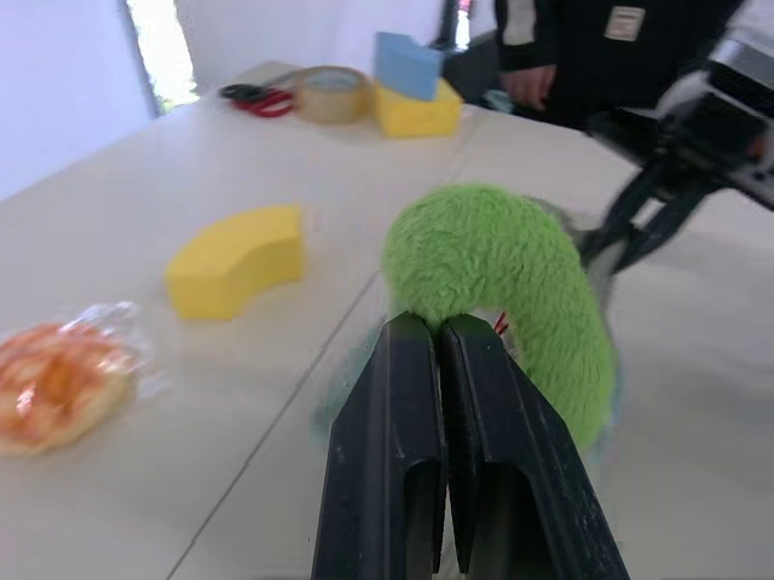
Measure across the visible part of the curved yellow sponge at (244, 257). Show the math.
True span ≈ 11.7 cm
Edge pixels: (171, 300), (300, 225)
Span in the image = √((300 - 171)² + (300 - 225)²) = 149 px
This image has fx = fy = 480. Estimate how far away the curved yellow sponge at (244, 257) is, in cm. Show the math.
Depth = focal length × true span / span in the image = 480 × 11.7 / 149 = 37.7 cm
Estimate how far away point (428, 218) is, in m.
0.097
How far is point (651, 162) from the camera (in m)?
0.247
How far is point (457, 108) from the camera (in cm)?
64.9
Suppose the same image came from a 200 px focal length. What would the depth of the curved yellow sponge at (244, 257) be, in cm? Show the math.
Depth = focal length × true span / span in the image = 200 × 11.7 / 149 = 15.7 cm
